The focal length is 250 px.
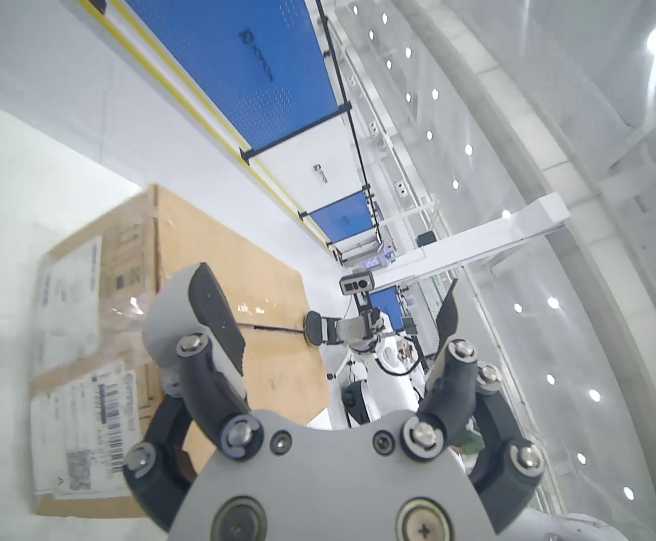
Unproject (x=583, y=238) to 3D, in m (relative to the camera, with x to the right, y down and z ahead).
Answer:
(4.457, -0.566, 4.063)

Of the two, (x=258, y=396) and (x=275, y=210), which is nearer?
(x=258, y=396)

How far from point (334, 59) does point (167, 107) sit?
1.300m

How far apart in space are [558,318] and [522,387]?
2.056 meters

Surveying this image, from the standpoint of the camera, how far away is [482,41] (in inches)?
189.62

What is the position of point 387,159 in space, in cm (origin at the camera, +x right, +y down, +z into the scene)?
(146.4, -300.5, 652.7)

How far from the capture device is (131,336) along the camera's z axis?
0.533 feet

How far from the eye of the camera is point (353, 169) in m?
3.095

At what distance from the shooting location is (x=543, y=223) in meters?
4.346

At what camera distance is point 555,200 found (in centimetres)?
420.8

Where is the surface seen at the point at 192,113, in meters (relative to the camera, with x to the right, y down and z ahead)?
(-1.047, -1.170, 1.749)

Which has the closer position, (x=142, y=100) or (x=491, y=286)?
(x=142, y=100)

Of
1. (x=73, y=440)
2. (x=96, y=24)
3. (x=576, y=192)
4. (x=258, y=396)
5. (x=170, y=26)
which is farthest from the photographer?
(x=576, y=192)

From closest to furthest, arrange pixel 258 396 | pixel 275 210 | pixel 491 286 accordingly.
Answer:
pixel 258 396 → pixel 275 210 → pixel 491 286

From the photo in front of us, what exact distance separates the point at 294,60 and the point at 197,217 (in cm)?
217.5

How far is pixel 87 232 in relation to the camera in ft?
0.693

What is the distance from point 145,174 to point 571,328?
6.952 metres

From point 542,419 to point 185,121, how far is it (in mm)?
8371

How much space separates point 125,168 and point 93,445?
1383 mm

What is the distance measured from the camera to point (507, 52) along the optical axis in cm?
443.2

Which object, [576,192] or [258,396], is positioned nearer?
[258,396]

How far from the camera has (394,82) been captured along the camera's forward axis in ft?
20.735

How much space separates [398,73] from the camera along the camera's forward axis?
20.274 ft
